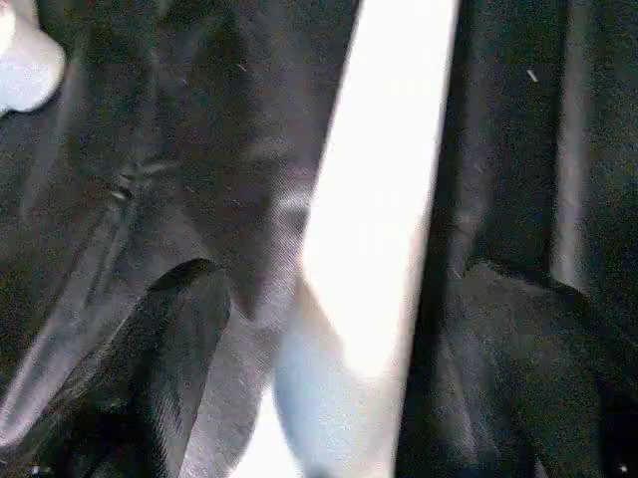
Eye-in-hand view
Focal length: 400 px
Input: Estimate the camera's range to the spot at pixel (445,140). No need to be exact.
Output: ~5 inches.
Input: Quick one: depth of the spot at pixel (619,393)? No need to be exact.
Output: ~2 inches.
Input: how far is the spot at pixel (619,393) from the spot at pixel (445,140) in real life
No need to be exact.
Output: ~4 inches.
